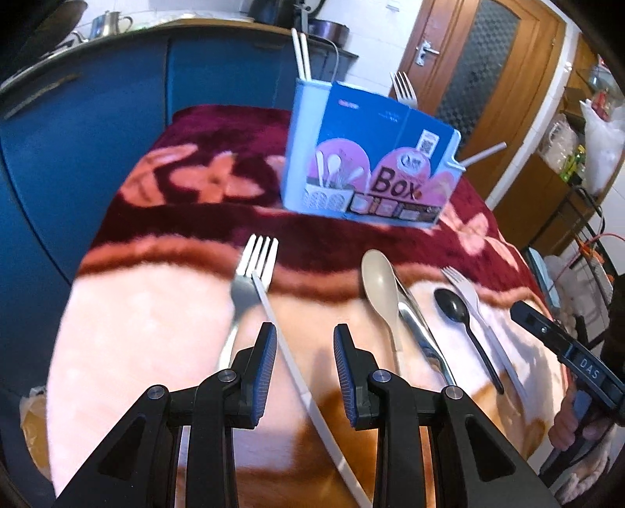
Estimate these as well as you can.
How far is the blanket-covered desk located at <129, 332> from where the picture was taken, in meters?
0.117

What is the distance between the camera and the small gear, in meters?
not in this picture

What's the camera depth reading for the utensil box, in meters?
0.178

